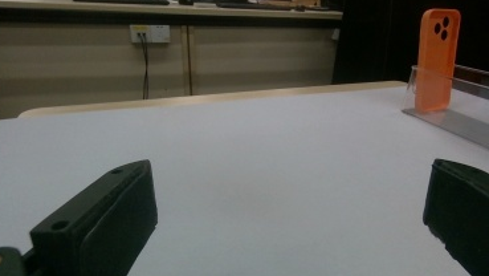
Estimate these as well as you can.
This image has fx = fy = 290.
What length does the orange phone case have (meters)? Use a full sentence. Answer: At its longest, the orange phone case measures roughly 0.150 m.
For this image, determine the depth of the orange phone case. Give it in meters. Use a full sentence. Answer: By my estimate, the orange phone case is 0.440 m from the camera.
